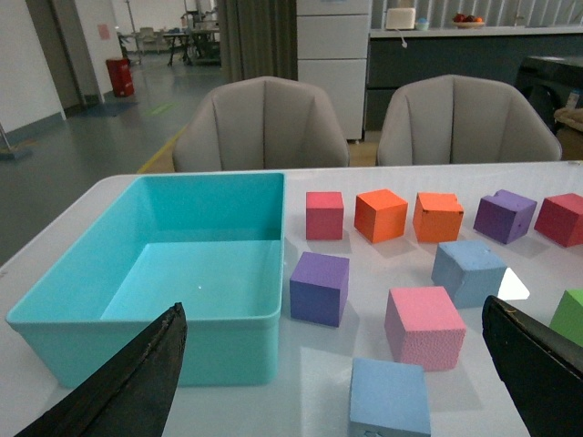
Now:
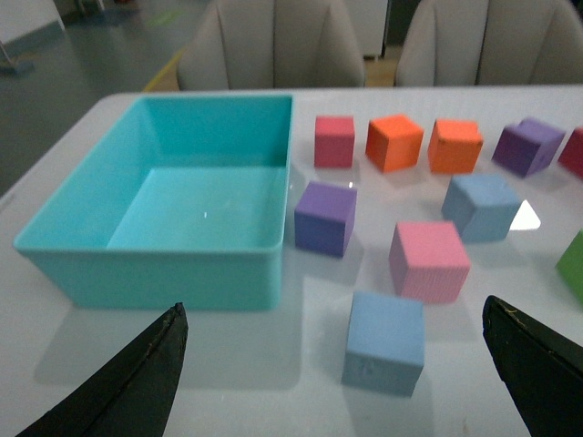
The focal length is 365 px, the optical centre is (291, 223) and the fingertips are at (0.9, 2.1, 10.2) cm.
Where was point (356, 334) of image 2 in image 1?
[359, 402]
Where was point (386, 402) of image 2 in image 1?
out of view
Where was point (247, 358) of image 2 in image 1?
[245, 436]
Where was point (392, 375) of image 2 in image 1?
out of view
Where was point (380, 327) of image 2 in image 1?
[383, 394]
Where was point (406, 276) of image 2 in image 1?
[404, 341]
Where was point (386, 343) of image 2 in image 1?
[390, 411]
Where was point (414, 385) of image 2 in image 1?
out of view
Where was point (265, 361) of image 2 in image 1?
out of view
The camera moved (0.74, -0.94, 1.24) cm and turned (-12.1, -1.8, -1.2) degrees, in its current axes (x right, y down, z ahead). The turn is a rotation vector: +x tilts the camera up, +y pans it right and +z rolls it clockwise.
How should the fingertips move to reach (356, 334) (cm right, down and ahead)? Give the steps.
Match in image 1: (359, 402)
Lens distortion: small, but there's too little parallax to triangulate reliably
Depth ≈ 28.4 cm
Right of the camera = (x − centre x) × depth / focal length = (356 − 291) × 28.4 / 365 = 5.1 cm
Down from the camera = (y − centre y) × depth / focal length = (334 − 223) × 28.4 / 365 = 8.6 cm
From the fingertips = (right, down, depth) − fingertips = (5.1, 8.6, 28.4) − (0.9, 2.1, 10.2) = (4.2, 6.5, 18.2) cm
Between the fingers? no
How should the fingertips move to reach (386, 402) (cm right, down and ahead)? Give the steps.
Match in image 1: out of view, so can't triangulate
Depth ≈ 30.6 cm
Right of the camera ≈ 8.1 cm
Down from the camera ≈ 15.2 cm
From the fingertips = (right, down, depth) − fingertips = (8.1, 15.2, 30.6) − (0.9, 2.1, 10.2) = (7.2, 13.1, 20.4) cm
Between the fingers? no
